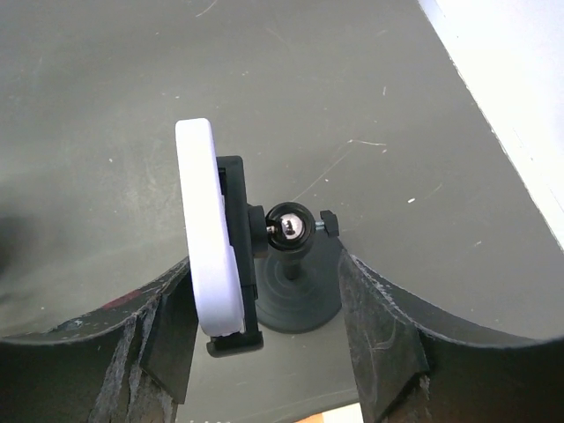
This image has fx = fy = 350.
Say the depth of the surface at [455, 321].
(a) 2.0 in
(b) 3.2 in
=> b
Say the depth of the surface at [464, 330].
(a) 0.3 in
(b) 1.3 in
(c) 2.8 in
(d) 0.6 in
=> c
Say the depth of the surface at [496, 288].
(a) 9.1 in
(b) 12.9 in
=> b
Say the depth of the surface at [205, 389].
(a) 6.4 in
(b) 3.3 in
(c) 1.7 in
(d) 12.4 in
=> d
Say the depth of the surface at [108, 329].
(a) 2.9 in
(b) 5.6 in
(c) 1.5 in
=> a
Say the depth of the surface at [179, 373].
(a) 8.8 in
(b) 2.1 in
(c) 4.3 in
(d) 1.0 in
=> c
I want to know how far the surface at [189, 18] is from the camera.
(a) 27.3 in
(b) 17.6 in
(c) 11.4 in
(d) 7.4 in
=> b
